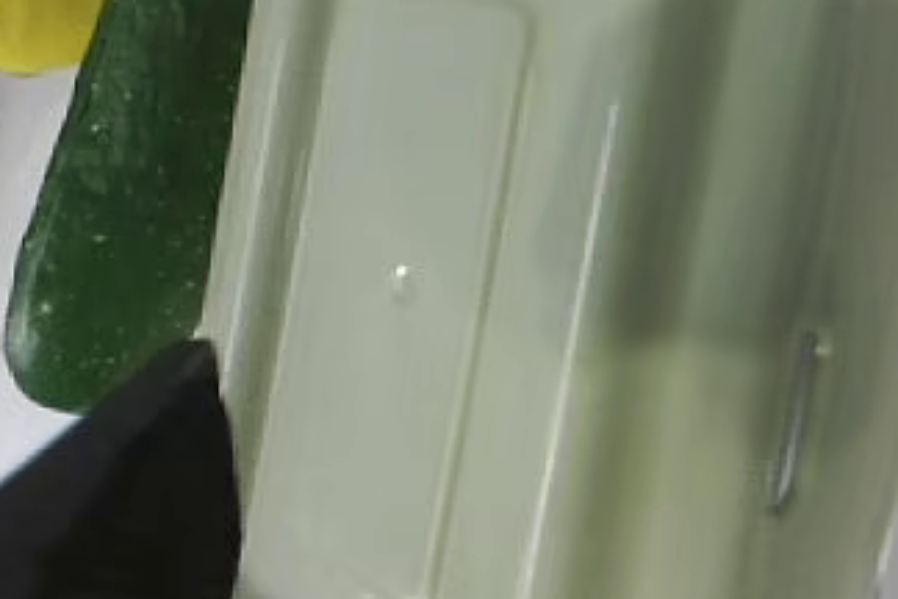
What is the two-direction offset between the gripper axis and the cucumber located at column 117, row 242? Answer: Left 9.3 cm, down 5.8 cm
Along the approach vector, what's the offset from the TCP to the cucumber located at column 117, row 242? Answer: ~14.4 cm
